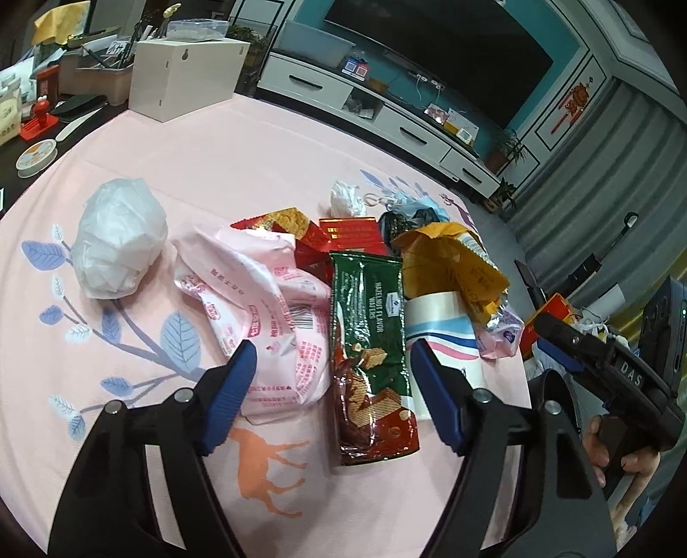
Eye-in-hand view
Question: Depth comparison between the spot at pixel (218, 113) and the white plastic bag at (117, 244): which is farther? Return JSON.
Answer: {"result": "spot at pixel (218, 113)"}

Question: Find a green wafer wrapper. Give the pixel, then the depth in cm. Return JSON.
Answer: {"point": [369, 343], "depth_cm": 13.6}

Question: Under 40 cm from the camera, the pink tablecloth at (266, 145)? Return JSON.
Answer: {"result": true}

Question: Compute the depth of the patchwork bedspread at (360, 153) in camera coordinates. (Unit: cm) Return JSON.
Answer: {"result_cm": null}

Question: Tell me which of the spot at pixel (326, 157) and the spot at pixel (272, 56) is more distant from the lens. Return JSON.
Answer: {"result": "spot at pixel (272, 56)"}

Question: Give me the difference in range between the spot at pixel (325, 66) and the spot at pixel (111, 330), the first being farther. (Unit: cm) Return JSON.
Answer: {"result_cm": 118.6}

